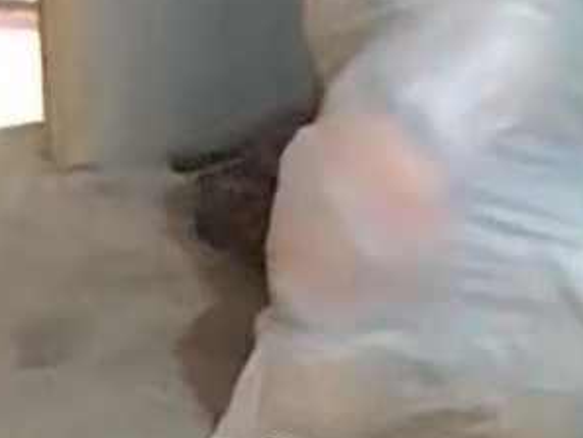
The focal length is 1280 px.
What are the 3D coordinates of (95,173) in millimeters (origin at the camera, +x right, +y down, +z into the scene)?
(-300, -70, 1972)

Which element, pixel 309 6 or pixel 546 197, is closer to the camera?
pixel 546 197

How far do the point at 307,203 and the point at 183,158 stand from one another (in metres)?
0.62

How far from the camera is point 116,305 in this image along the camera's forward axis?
1.65 meters

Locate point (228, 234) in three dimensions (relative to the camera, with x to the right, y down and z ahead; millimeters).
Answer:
(-92, 23, 1888)

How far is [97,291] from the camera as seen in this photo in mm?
1679

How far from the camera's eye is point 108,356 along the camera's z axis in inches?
62.93

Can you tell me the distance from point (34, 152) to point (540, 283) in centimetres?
104.5

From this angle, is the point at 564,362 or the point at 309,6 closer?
the point at 564,362

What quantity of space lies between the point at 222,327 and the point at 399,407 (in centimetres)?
25.8

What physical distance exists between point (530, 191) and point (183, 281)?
0.55 m

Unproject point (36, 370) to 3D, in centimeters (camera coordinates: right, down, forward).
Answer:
(-31.7, 18.8, 161.7)

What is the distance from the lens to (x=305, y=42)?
1600 millimetres

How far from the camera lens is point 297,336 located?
1.43 meters

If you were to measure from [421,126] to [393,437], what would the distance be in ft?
1.12

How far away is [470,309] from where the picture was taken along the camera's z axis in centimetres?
130.2

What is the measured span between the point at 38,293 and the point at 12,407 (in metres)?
0.17

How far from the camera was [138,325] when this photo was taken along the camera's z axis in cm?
161.6

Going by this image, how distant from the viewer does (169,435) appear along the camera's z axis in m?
1.52

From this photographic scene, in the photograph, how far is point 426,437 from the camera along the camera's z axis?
1.38m
